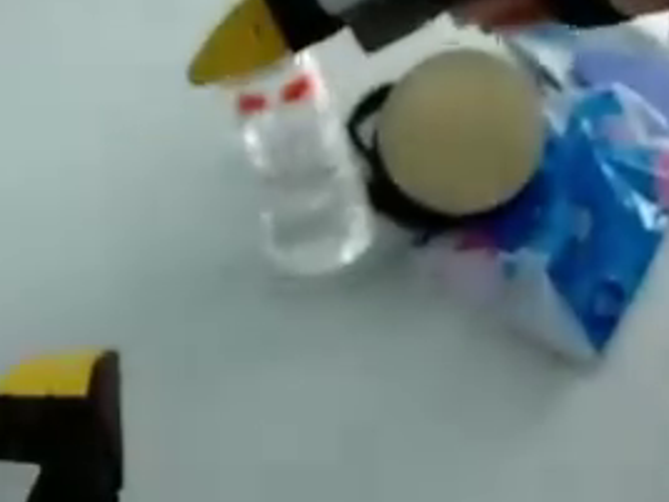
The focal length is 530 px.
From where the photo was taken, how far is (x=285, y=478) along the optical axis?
7.56 inches

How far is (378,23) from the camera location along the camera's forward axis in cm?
18.8

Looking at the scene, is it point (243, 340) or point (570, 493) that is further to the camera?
point (243, 340)

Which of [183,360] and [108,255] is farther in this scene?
[108,255]

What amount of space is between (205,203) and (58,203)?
9.5cm

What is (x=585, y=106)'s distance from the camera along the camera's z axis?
0.795ft

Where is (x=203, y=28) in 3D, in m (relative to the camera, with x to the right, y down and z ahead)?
(-0.110, -0.174, 0.393)

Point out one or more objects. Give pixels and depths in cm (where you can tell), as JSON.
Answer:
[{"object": "black-rimmed bowl", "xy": [455, 136], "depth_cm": 21.5}, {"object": "clear water bottle", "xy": [298, 168]}, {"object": "blue-and-white packet", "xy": [577, 243], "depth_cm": 21.5}]

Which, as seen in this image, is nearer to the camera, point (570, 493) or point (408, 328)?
point (570, 493)

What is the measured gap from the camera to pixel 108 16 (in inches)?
16.68

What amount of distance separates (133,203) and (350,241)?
124 millimetres

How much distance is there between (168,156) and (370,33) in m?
0.161

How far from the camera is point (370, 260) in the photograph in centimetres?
25.0

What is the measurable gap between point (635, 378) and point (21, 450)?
0.719 ft

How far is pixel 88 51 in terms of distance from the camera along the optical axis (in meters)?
0.388

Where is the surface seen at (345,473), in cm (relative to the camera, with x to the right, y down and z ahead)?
(0.2, 8.6, 19.2)

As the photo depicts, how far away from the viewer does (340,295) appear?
24.0cm

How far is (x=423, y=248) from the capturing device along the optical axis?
0.252m
